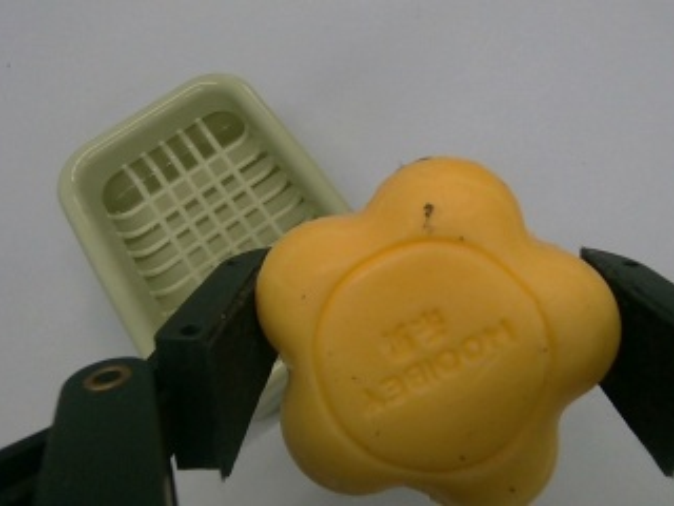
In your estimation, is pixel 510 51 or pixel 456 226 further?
pixel 510 51

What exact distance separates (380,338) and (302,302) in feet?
0.042

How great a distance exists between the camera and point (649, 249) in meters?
0.171

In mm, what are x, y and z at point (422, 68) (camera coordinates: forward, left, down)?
(216, -41, -88)

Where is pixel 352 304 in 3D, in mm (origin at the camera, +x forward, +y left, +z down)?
(66, -2, 7)

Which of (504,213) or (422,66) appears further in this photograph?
(422,66)

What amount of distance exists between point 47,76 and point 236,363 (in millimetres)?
240

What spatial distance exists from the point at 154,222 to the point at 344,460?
149 mm

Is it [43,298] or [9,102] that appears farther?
[9,102]

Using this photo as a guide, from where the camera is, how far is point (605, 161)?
18.6 cm

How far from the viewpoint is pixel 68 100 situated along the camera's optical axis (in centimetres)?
23.9

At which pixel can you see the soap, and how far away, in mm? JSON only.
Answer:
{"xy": [437, 338], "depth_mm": 64}

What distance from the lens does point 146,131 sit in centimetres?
19.0

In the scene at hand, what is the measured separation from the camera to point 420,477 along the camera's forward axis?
0.067m

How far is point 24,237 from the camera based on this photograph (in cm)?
21.4

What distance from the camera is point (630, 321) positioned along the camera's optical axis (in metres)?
0.073

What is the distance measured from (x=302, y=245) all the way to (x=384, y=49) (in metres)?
0.182

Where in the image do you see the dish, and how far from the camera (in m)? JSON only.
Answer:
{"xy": [184, 199], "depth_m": 0.191}

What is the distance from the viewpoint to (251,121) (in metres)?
0.185
